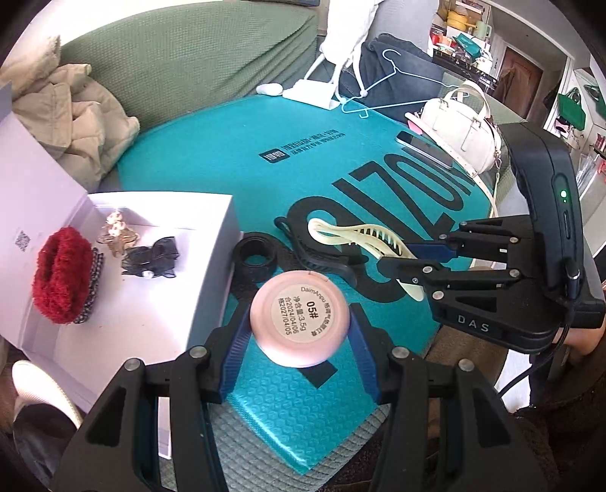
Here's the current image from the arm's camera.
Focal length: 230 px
Looking through the camera, the black clip at (314,256) is about 22.8 centimeters away.
Of the black bow at (152,257) and the white box at (181,211), the one farther from the camera is the white box.
The phone at (424,148) has a depth from the camera of 44.0 centimeters.
Seen from the camera, the gold hairpiece at (117,231) lies at a depth of 20.0 centimeters.
The camera's distance to the teal mat at (212,159) comes out to 34.7 centimeters.
The white handbag at (458,121) has a depth from the camera of 40.3 centimeters.
In camera coordinates, the surface at (281,127) has a depth of 43.1 centimeters.
Of the surface at (350,215) and the surface at (161,75), the one farther from the camera is the surface at (161,75).
